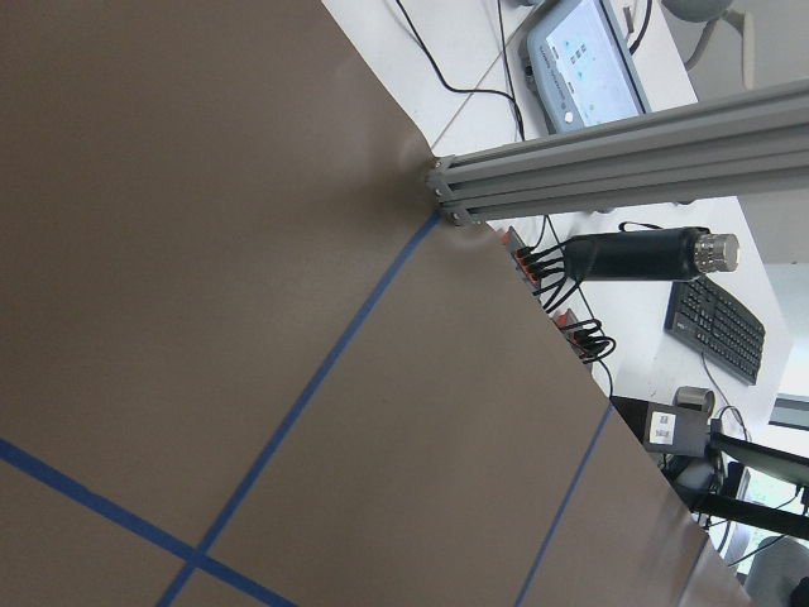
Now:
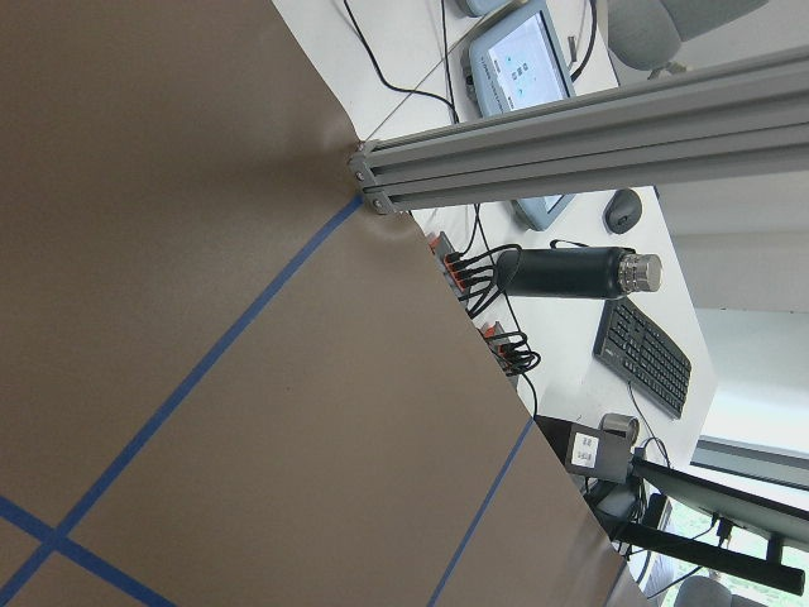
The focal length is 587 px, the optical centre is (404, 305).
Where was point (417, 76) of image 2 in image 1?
[477, 74]
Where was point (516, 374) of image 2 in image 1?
[592, 361]
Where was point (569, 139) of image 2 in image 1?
[655, 155]
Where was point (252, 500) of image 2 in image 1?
[360, 506]
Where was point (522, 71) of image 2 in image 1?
[581, 53]
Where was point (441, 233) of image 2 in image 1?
[510, 228]
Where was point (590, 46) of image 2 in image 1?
[647, 14]
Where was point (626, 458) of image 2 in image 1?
[703, 431]
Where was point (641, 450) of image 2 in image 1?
[717, 422]
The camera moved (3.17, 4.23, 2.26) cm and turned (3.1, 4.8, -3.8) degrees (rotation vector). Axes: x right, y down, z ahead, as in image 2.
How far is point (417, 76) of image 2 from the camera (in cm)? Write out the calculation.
Match in image 1: (477, 74)
Lens distortion: small
With the camera's turn undone = (477, 74) rotated by (-3.1, -4.8, 3.8) degrees = (440, 115)
Disparity in y = 115 − 76 = 39 px
Pixels from centre = 115 − 305 = -190 px
Depth = (focal length × move down − pixels from centre × move ahead) / disparity = (587 × 4.23 − (-190) × 2.26) / 39 = (2483.01 − (-429.4)) / 39 = 2912.41 / 39 = 74.7 cm
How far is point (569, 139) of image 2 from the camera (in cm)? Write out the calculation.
Match in image 1: (655, 155)
Lens distortion: small
With the camera's turn undone = (655, 155) rotated by (-3.1, -4.8, 3.8) degrees = (604, 207)
Disparity in y = 207 − 139 = 68 px
Pixels from centre = 207 − 305 = -98 px
Depth = (focal length × move down − pixels from centre × move ahead) / disparity = (587 × 4.23 − (-98) × 2.26) / 68 = (2483.01 − (-221.48)) / 68 = 2704.49 / 68 = 39.8 cm
